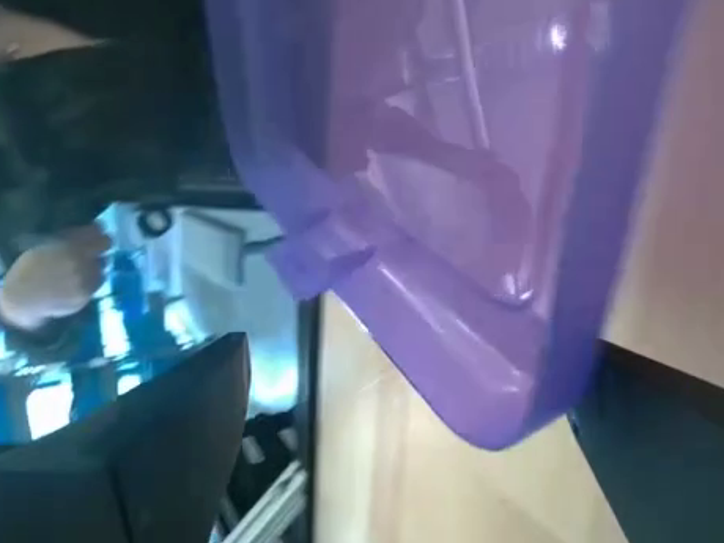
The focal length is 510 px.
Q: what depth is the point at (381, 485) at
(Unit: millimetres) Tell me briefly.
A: Somewhere near 236 mm.
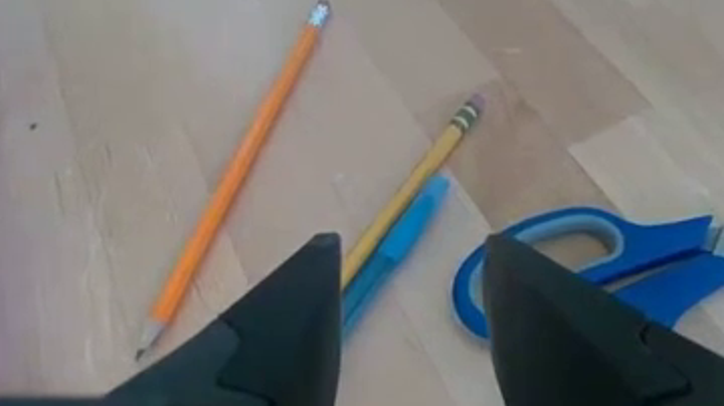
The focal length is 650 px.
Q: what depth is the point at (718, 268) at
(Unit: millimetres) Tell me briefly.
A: Somewhere near 225 mm.
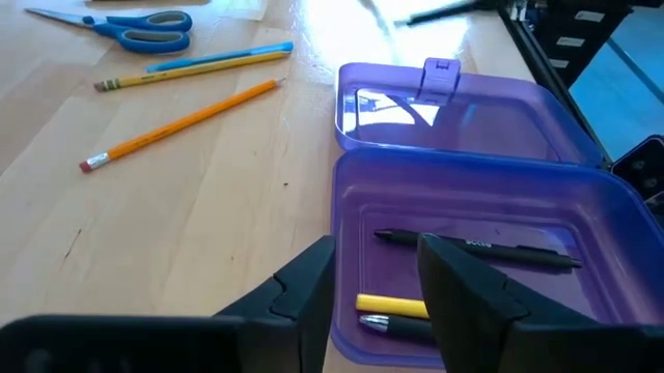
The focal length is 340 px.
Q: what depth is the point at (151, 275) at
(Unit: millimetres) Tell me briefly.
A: Somewhere near 215 mm.
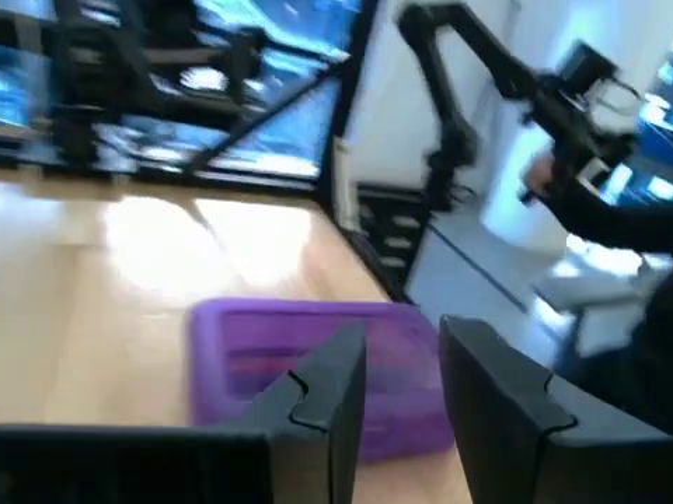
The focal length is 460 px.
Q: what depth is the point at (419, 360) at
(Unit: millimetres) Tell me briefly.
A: Somewhere near 403 mm.
